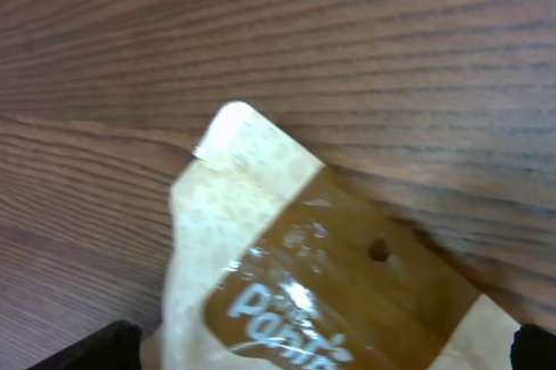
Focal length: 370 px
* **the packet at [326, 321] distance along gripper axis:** 2 cm
